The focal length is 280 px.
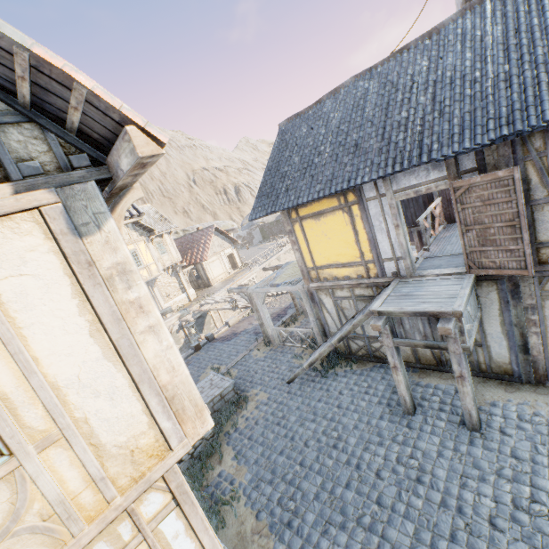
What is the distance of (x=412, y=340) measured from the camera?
6500 mm

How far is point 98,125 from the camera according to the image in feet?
8.21

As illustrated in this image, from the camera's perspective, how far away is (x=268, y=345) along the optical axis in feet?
44.0

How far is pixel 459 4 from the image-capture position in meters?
9.39

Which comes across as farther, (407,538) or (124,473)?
(407,538)

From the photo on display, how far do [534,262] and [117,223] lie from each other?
7.75m

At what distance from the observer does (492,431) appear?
628cm

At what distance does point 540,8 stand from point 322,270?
7.46 metres

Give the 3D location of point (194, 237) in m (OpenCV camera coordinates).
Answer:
(-9.17, -4.31, 32.52)

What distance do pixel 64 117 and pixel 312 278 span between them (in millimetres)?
8340

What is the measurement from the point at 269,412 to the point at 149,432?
23.0 ft

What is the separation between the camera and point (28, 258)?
239 centimetres

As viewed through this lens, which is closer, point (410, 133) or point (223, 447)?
point (410, 133)

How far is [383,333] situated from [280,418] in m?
4.39

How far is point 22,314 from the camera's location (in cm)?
235

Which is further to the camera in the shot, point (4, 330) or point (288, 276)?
point (288, 276)

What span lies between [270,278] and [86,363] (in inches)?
409

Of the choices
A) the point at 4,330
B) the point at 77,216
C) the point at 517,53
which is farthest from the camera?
the point at 517,53

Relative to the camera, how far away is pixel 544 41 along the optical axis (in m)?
5.37

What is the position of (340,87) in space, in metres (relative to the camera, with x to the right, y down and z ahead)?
(2.21, -6.28, 9.57)

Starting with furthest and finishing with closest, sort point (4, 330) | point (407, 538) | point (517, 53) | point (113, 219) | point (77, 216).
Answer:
point (517, 53)
point (407, 538)
point (113, 219)
point (77, 216)
point (4, 330)

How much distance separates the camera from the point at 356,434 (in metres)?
7.39

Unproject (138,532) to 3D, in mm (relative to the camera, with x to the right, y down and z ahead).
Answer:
(-1450, 2749, 3022)
